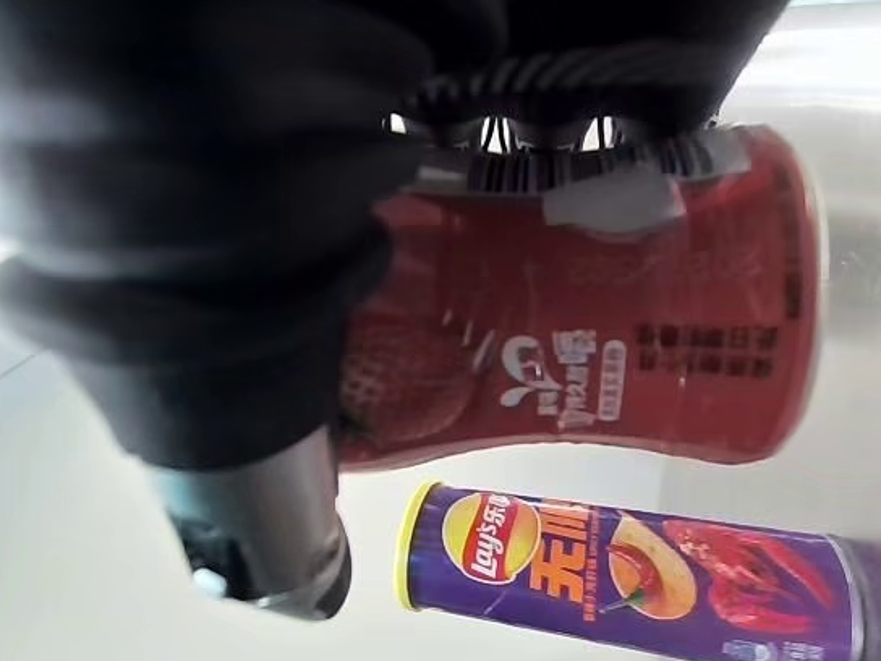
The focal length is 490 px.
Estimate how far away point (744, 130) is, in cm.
8.3
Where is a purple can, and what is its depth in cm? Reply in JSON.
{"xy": [630, 582], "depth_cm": 22.5}
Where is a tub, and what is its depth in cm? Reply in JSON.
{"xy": [596, 329], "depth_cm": 8.2}
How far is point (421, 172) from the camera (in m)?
0.087
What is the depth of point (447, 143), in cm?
10.7
